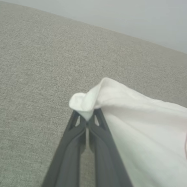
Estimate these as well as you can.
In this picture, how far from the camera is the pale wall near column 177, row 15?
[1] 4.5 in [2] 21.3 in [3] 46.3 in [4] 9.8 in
[2]
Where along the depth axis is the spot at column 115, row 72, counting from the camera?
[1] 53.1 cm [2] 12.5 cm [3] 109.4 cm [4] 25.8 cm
[4]
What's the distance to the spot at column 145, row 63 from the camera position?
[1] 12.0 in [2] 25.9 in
[1]
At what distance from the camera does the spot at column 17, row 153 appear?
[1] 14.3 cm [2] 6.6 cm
[1]
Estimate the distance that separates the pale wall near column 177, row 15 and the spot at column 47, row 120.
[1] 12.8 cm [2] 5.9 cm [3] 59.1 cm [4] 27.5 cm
[3]
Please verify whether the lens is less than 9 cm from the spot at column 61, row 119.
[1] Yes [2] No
[2]
